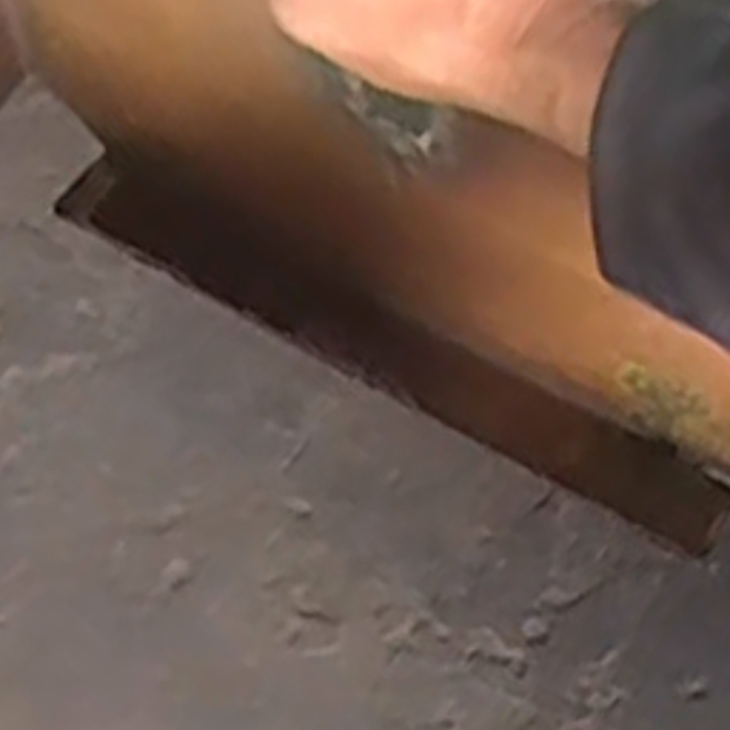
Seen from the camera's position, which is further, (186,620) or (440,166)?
(186,620)

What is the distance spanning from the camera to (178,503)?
815mm

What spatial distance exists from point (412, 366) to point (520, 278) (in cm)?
6.6

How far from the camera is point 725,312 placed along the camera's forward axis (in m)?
0.42

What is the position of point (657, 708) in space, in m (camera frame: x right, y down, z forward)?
(0.134, 0.158, 0.749)

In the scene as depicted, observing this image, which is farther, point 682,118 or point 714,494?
point 714,494

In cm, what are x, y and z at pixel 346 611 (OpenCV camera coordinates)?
(-0.9, 11.7, 78.1)

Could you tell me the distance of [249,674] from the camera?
763 mm

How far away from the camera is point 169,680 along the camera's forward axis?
2.516 feet

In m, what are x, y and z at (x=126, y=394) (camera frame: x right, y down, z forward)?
(-0.122, 0.015, 0.851)

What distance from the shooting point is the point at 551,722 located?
0.75 m

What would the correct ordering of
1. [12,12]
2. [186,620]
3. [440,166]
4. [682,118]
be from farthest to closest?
1. [186,620]
2. [12,12]
3. [440,166]
4. [682,118]

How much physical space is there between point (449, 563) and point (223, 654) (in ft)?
0.38

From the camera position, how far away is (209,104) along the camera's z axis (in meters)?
0.60

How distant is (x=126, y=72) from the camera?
62.1 centimetres

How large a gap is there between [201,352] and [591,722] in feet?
0.90

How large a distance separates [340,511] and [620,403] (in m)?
0.25

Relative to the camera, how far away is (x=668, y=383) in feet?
1.88

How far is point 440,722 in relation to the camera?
752mm

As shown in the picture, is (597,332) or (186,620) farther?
(186,620)

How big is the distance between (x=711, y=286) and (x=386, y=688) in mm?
387

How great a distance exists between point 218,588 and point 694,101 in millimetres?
444

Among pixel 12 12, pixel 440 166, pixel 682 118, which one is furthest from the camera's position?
pixel 12 12
